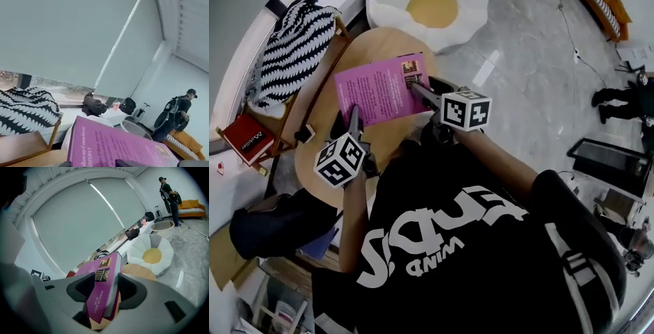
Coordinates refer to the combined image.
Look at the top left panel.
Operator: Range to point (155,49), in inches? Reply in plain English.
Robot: Seen from the camera, point (155,49) lies at a depth of 103 in.
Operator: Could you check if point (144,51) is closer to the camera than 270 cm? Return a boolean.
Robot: True
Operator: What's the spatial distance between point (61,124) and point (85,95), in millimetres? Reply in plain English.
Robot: In the real scene, point (61,124) and point (85,95) are separated by 677 mm, point to point.
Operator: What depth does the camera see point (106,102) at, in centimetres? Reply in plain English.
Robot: Looking through the camera, point (106,102) is about 217 cm away.
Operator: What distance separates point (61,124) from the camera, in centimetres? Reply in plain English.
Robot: The camera sees point (61,124) at a depth of 89 cm.
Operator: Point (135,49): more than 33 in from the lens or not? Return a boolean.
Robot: True
